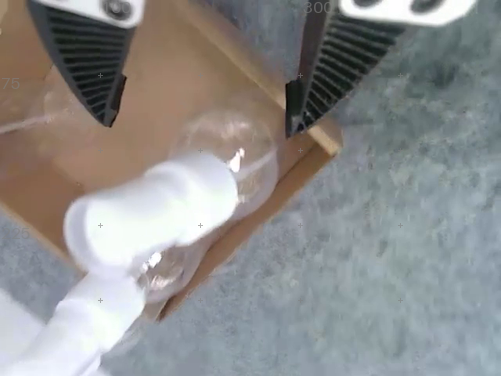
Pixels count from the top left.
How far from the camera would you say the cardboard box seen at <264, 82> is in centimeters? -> 15.4 cm
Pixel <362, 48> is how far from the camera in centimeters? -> 8.8 cm
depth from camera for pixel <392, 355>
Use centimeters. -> 25.3 cm
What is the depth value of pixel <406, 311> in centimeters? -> 23.8 cm
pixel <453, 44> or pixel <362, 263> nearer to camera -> pixel <453, 44>
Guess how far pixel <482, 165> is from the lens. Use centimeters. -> 19.4 cm
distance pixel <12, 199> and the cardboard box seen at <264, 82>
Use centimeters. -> 17.4 cm
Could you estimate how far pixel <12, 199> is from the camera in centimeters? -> 21.9 cm
